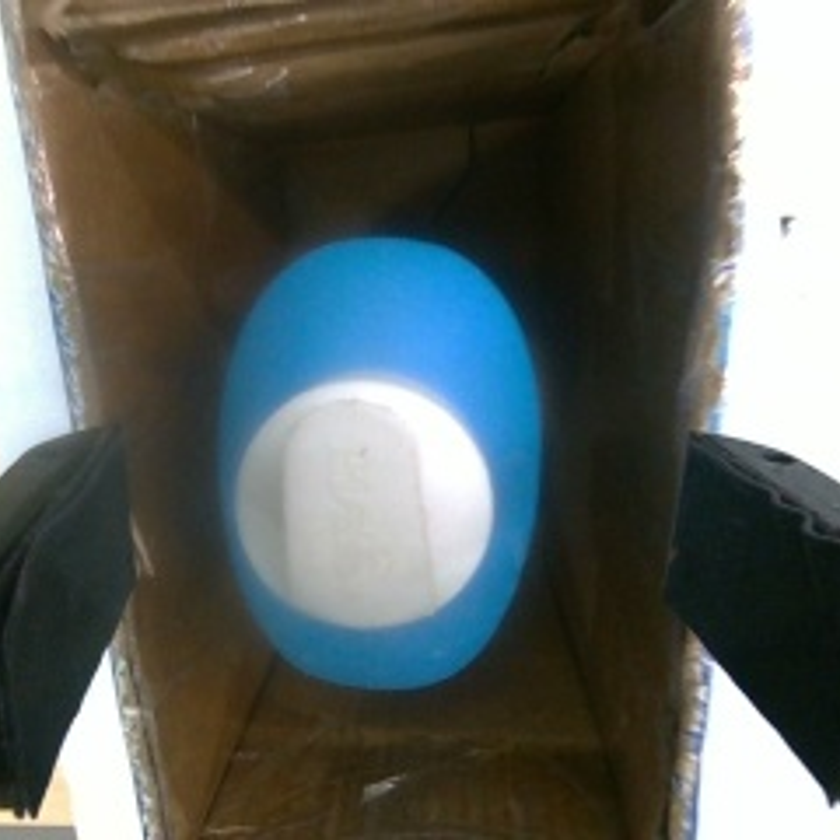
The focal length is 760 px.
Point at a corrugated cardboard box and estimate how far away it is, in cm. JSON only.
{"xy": [257, 92], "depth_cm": 17.3}
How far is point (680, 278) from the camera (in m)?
0.115
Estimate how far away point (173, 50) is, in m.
0.137
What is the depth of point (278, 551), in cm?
11.4
